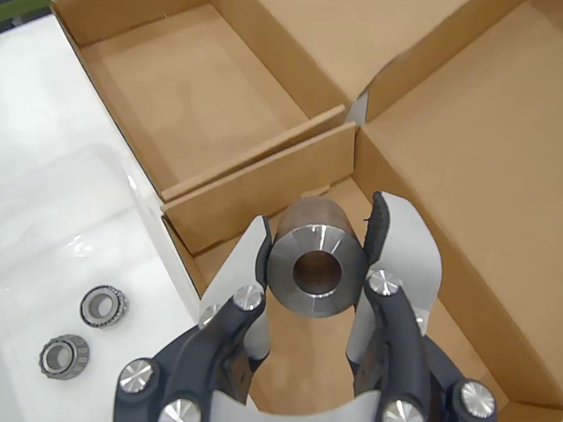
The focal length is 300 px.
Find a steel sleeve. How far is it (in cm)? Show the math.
Location: (315, 276)
Edge pixels: (302, 315), (335, 203)
Apparent size = √((335 − 302)² + (315 − 203)²) = 117 px
Physical size ≈ 4.6 cm
Distance = focal length × physical size / apparent size = 300 × 4.6 / 117 = 11.8 cm
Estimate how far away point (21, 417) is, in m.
0.24
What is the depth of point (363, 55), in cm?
32.2
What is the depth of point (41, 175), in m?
0.32
